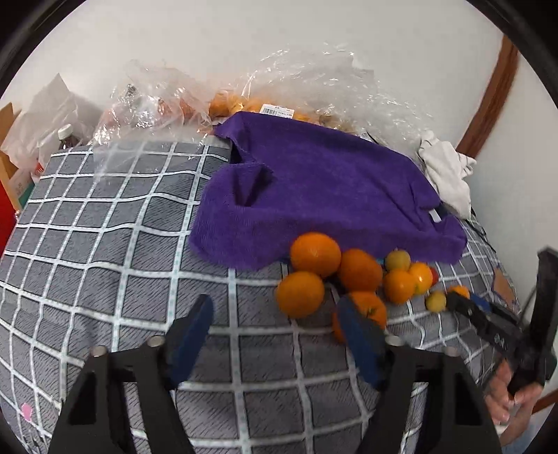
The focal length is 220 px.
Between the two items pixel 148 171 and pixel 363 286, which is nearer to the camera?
pixel 363 286

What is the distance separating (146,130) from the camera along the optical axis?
0.218m

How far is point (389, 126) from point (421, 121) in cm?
17.7

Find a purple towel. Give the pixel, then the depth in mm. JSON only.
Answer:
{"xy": [331, 182], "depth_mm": 260}

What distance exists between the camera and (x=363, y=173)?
0.982 feet

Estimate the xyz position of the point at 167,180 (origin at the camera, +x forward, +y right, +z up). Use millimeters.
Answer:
(196, -112, 63)

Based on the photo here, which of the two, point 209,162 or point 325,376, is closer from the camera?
point 325,376

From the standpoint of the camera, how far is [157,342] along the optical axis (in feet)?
0.220

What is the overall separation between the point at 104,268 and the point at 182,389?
108mm

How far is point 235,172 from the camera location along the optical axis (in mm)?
181

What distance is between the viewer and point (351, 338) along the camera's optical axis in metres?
0.080

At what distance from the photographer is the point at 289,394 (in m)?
0.111

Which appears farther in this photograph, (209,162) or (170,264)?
(209,162)

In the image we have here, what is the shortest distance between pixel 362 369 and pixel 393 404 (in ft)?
0.085

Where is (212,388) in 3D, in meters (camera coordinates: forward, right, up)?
(0.104, -0.039, -0.089)

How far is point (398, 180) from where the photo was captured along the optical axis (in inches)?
12.81

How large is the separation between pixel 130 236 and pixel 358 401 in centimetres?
21.9

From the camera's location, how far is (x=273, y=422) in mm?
97
